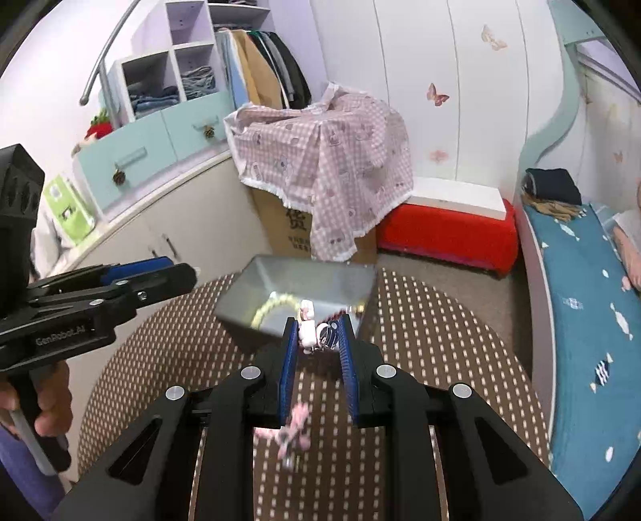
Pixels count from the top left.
Q: Please verify whether the lens is less than 0.38 meters from the spot at pixel [313, 419]. Answer in JSON.
A: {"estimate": true}
Q: Please verify whether the lens is less than 0.28 meters from the spot at pixel [152, 133]. Answer in JSON.
A: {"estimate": false}
Q: Please verify whether the lens is less than 0.6 meters from the spot at pixel [210, 305]. Answer in JSON.
A: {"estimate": true}
